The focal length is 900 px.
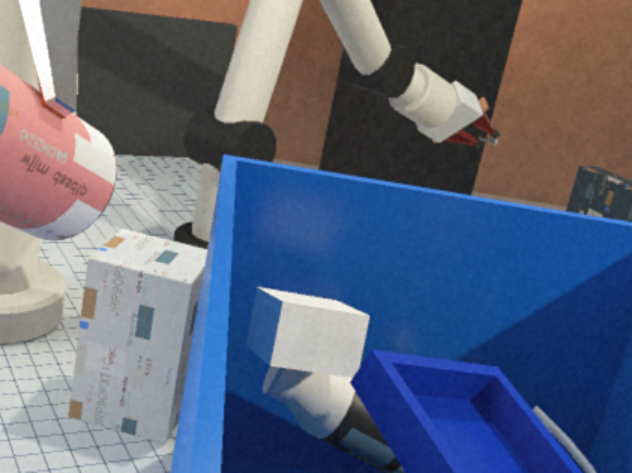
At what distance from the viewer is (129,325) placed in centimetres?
61.8

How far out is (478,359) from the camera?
2.035 ft

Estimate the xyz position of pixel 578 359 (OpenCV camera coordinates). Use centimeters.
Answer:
(17.9, 8.4, 62.6)

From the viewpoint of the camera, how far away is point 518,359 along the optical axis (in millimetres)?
622

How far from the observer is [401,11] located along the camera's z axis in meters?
2.681

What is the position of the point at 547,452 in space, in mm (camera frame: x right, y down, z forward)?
(111, 104, 442)

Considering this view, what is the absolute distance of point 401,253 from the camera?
0.589 m

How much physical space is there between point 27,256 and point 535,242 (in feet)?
1.337

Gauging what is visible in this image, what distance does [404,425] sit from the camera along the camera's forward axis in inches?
15.85

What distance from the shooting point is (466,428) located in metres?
0.450

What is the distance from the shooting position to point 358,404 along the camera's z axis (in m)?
0.541

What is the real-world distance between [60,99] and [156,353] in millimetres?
254

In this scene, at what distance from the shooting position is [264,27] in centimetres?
87.6

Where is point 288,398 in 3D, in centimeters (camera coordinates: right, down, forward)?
(-1.6, 9.7, 54.2)
